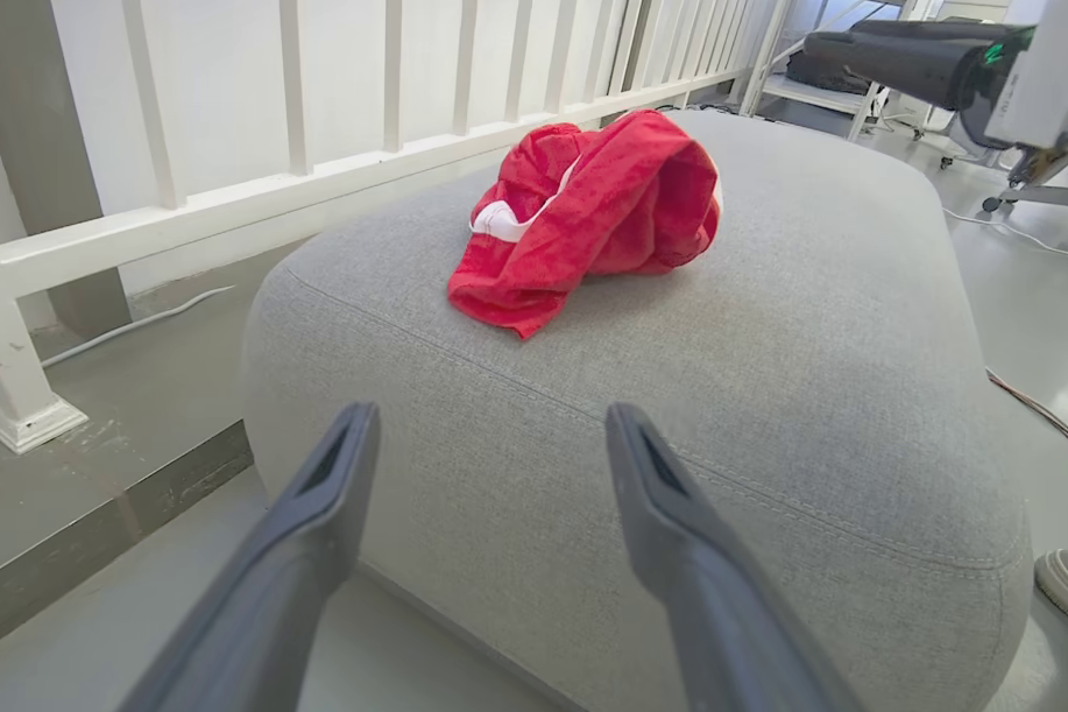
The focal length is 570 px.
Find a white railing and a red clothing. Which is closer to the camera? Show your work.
White railing: at (702, 22), depth ~ 209.1 cm
Red clothing: at (599, 206), depth ~ 32.3 cm
Comparison: 32.3 < 209.1
Closer to the camera: red clothing
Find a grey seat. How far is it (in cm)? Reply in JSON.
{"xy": [791, 352], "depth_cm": 35.1}
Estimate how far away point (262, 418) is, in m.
0.46
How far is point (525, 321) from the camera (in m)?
0.35
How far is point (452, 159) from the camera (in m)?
1.03
